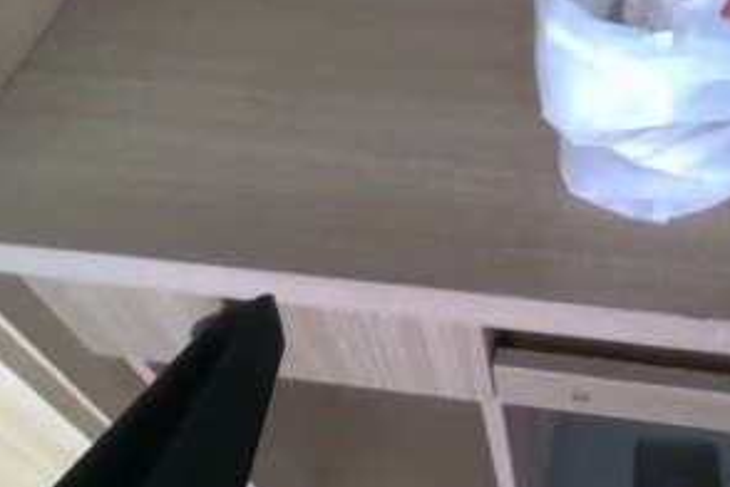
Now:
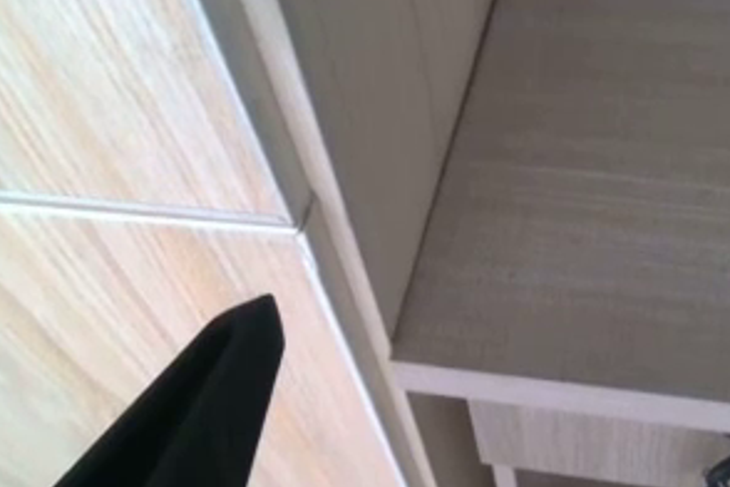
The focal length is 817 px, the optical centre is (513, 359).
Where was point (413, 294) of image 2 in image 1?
out of view
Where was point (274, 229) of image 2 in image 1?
out of view
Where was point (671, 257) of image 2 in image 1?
[172, 146]
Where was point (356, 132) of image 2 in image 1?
out of view
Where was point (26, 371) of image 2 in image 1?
out of view
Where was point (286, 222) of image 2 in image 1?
out of view
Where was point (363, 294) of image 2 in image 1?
out of view
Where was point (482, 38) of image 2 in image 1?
out of view
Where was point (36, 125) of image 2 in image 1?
out of view
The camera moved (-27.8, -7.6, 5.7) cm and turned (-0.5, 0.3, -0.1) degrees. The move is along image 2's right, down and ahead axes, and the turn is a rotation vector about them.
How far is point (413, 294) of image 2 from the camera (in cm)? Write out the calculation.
Match in image 1: out of view, so can't triangulate
Depth ≈ 40.2 cm
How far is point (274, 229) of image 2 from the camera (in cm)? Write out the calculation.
Match in image 1: out of view, so can't triangulate
Depth ≈ 28.6 cm
